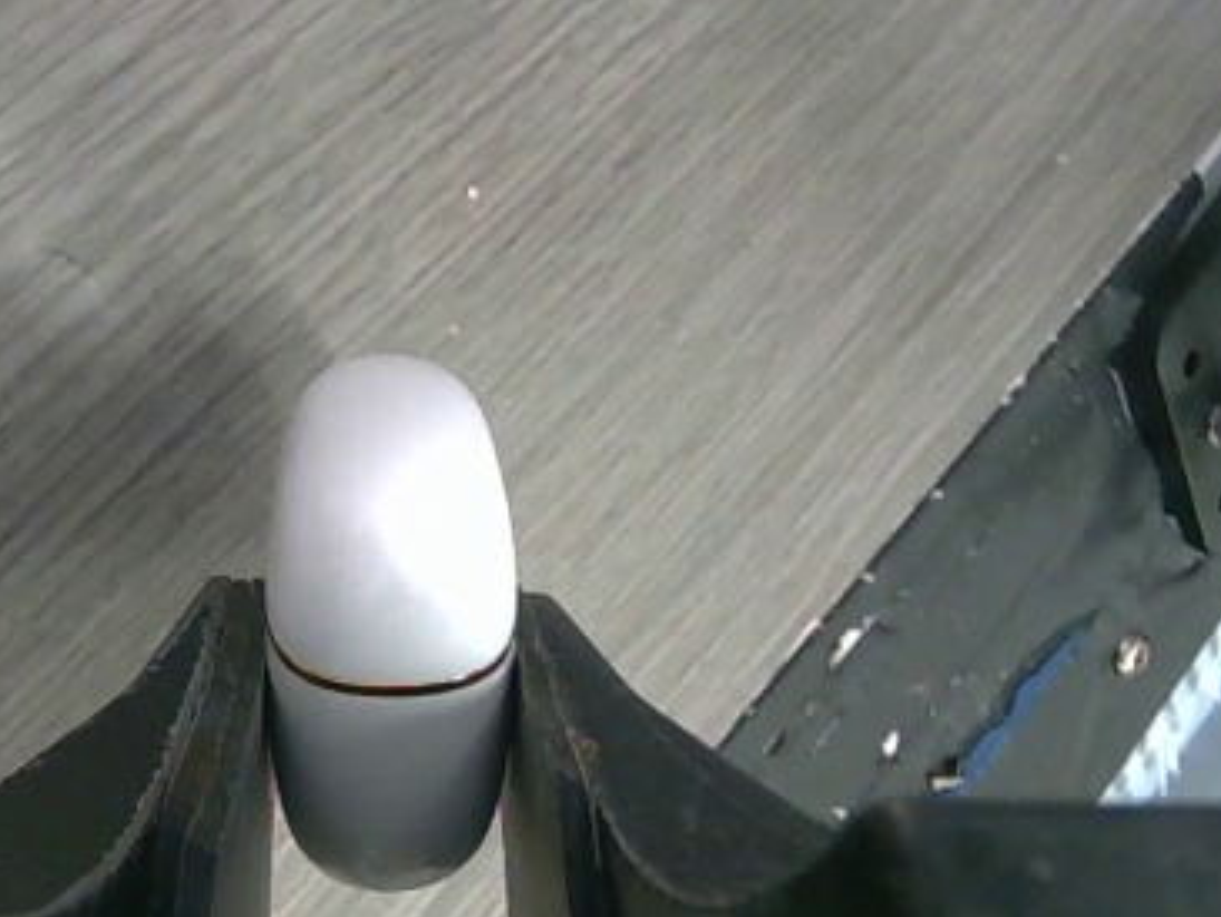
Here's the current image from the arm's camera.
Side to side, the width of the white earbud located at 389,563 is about 0.8 inches.
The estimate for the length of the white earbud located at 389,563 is 2.0 inches.
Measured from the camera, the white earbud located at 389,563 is 4.3 inches away.
